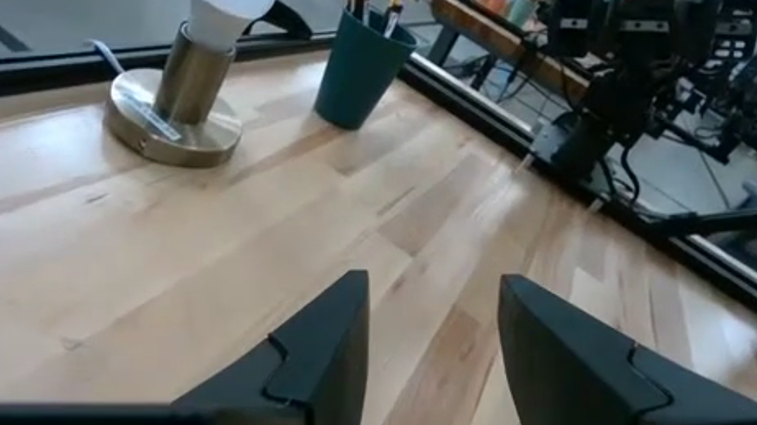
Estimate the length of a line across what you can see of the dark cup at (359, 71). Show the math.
Physical size ≈ 6.1 cm
Edge pixels: (331, 54), (386, 87)
Apparent size = √((386 − 331)² + (87 − 54)²) = 64 px
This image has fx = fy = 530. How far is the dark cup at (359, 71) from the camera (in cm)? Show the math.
Depth = focal length × physical size / apparent size = 530 × 6.1 / 64 = 50.5 cm
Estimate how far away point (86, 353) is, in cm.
22.2
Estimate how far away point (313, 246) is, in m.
0.342
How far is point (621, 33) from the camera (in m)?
0.517
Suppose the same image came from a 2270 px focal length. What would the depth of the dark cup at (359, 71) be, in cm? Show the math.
Depth = focal length × physical size / apparent size = 2270 × 6.1 / 64 = 216.4 cm
